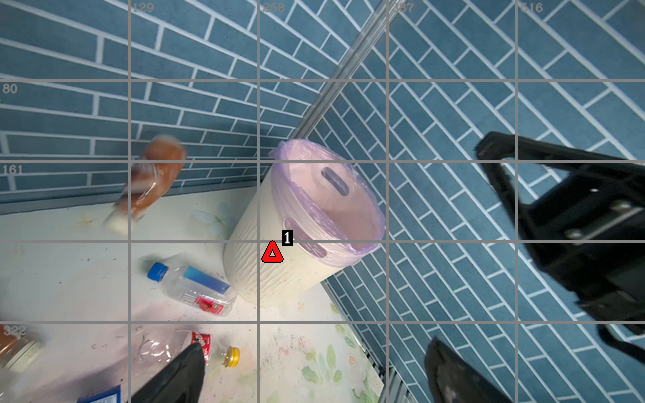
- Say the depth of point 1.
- ~0.417 m
